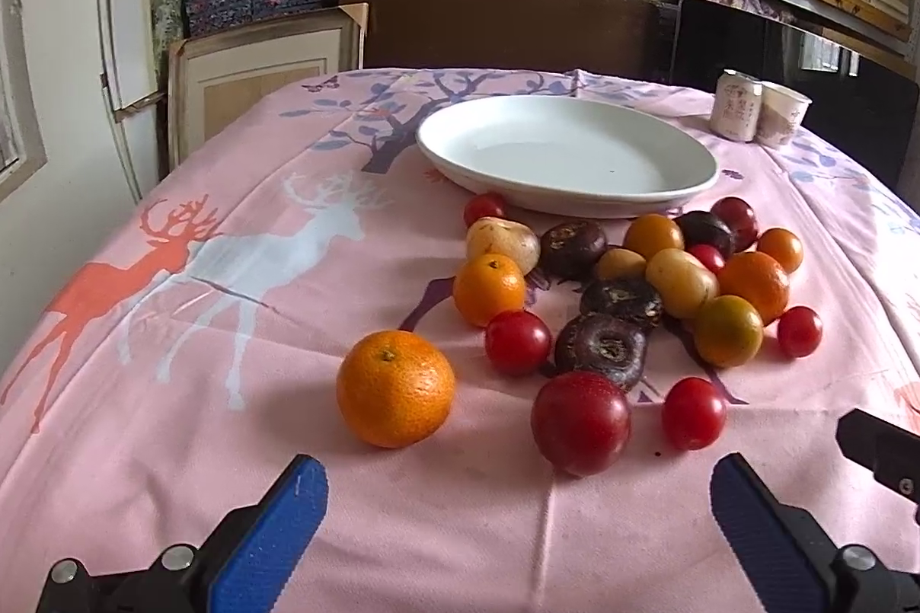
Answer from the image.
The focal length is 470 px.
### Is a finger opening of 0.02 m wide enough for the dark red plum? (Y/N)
N

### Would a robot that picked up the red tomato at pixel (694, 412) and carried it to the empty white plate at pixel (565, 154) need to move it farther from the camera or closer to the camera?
farther

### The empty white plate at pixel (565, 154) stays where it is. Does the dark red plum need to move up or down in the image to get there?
up

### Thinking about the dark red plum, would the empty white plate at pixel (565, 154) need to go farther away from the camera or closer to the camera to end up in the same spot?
closer

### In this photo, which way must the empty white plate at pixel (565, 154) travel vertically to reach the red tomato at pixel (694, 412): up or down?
down

